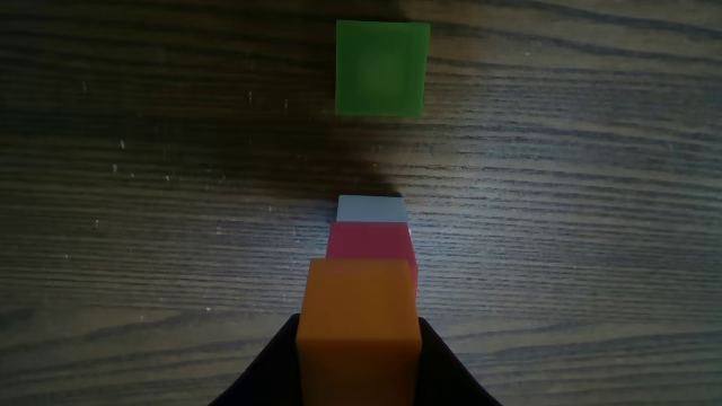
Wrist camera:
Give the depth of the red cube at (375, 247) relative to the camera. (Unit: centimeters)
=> 11.2 cm
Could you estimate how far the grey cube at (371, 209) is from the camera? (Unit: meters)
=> 0.140 m
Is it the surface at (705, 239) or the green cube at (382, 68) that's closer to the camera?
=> the green cube at (382, 68)
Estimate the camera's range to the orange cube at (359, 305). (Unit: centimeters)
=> 8.1 cm
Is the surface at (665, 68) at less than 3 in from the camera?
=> no
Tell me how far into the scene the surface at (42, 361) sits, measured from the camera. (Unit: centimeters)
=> 18.5 cm
